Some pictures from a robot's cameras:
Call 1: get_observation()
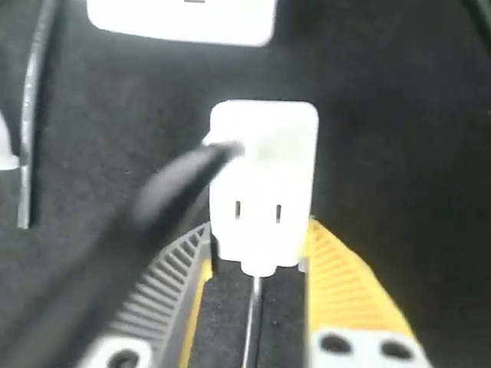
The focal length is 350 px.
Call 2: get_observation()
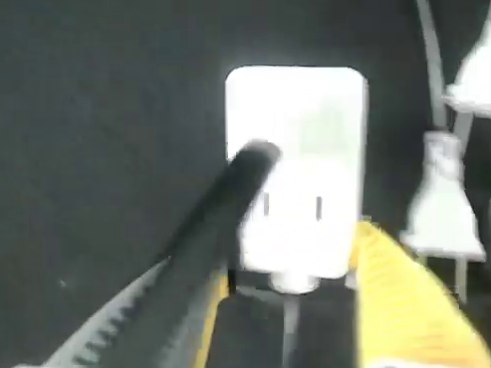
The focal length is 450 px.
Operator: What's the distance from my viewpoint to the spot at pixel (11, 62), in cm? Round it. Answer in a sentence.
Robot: Along the camera's viewing axis, the spot at pixel (11, 62) is 18 cm out.
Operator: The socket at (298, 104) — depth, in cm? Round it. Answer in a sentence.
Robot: The camera sees the socket at (298, 104) at a depth of 10 cm.
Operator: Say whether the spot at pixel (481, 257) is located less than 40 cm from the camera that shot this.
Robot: yes
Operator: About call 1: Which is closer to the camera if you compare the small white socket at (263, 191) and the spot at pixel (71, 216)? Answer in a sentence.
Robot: Depth-wise, of the small white socket at (263, 191) and the spot at pixel (71, 216), the nearer is the small white socket at (263, 191).
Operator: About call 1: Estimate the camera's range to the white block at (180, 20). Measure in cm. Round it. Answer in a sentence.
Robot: Relative to the camera, the white block at (180, 20) sits at a depth of 9 cm.
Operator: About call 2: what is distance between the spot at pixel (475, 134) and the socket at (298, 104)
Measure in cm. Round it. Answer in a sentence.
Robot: The real-world distance between the spot at pixel (475, 134) and the socket at (298, 104) is approximately 8 cm.
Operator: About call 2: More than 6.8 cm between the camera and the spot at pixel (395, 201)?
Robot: yes
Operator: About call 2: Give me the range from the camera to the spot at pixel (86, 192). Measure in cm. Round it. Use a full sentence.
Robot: The distance from the camera to the spot at pixel (86, 192) comes out to 18 cm.
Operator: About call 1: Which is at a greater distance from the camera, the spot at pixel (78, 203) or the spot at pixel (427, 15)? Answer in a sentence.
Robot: Of the spot at pixel (78, 203) and the spot at pixel (427, 15), the one farther from the camera is the spot at pixel (78, 203).
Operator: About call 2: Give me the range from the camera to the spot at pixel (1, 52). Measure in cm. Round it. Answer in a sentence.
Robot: Along the camera's viewing axis, the spot at pixel (1, 52) is 18 cm out.
